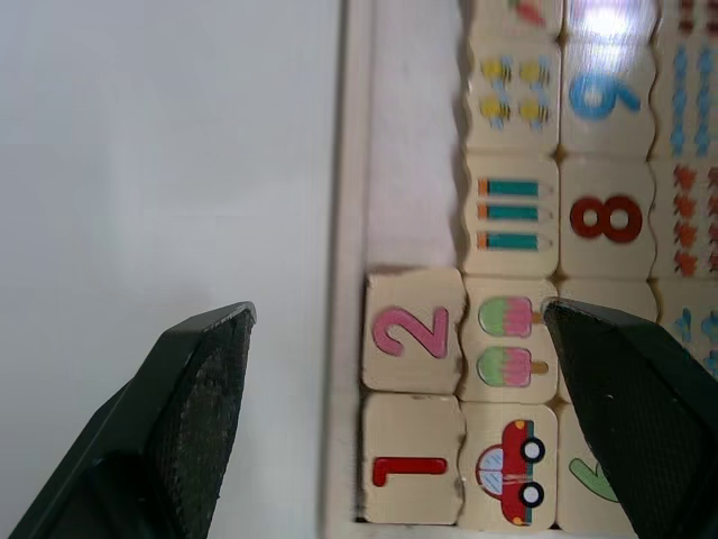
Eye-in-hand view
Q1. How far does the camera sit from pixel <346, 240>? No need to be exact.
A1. Approximately 131 millimetres.

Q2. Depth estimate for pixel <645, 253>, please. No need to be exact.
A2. Approximately 129 millimetres.

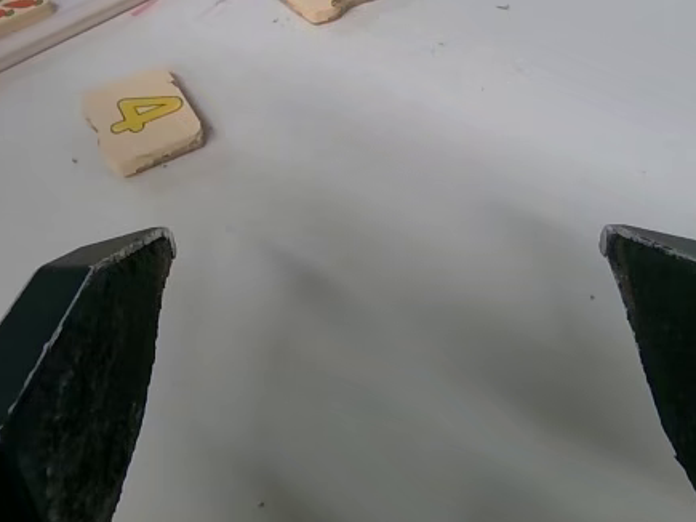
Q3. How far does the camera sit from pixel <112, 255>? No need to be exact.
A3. Approximately 80 millimetres.

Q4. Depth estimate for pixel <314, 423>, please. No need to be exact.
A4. Approximately 125 millimetres.

